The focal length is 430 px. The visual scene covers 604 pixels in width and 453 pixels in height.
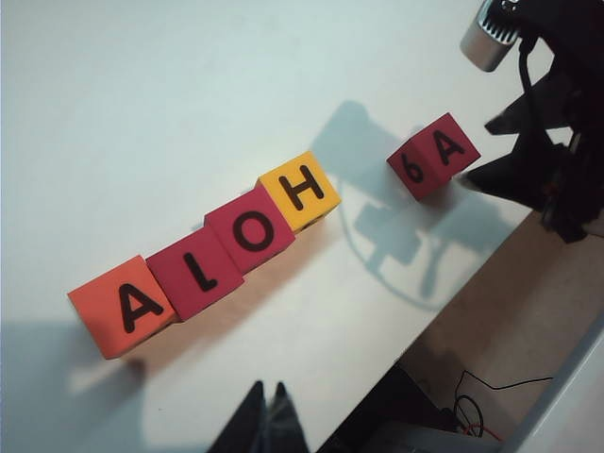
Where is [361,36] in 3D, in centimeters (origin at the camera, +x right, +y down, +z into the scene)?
(5.4, -20.1, 45.1)

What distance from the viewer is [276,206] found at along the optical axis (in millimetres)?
327

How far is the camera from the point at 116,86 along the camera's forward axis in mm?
373

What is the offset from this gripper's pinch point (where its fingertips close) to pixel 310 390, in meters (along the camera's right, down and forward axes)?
(0.010, 0.096, 0.258)

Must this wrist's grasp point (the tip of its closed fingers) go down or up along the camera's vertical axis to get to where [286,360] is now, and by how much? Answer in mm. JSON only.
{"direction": "down", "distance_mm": 71}

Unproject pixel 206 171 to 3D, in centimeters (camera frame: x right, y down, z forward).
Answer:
(-9.1, -4.9, 37.5)

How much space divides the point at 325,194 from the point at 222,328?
136mm

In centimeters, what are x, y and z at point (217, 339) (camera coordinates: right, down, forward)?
(-7.4, 9.0, 34.4)

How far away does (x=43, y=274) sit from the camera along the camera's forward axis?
0.32m

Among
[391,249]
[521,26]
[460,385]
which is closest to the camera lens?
[521,26]

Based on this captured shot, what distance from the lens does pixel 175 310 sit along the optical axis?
0.29 metres

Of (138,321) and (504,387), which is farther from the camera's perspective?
(504,387)

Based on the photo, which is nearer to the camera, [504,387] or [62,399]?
[62,399]

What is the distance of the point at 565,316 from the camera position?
132.9cm

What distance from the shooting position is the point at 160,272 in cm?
29.6

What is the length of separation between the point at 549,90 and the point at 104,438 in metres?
0.40

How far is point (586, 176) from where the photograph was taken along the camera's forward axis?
227 mm

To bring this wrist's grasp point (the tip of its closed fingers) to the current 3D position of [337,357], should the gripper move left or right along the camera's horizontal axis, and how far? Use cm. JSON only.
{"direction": "right", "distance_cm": 3.2}

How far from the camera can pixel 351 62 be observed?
0.44 meters

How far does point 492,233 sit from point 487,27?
25.1 cm

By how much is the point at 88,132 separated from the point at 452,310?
110.6 cm

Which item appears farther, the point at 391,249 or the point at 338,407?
the point at 391,249

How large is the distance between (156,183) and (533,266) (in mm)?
1292

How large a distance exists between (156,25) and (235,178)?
16.2 centimetres

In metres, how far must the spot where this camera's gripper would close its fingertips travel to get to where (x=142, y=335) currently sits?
0.22

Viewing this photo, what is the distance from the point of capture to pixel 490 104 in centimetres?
47.4

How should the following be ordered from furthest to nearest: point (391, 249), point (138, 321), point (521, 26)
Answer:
point (391, 249) → point (138, 321) → point (521, 26)
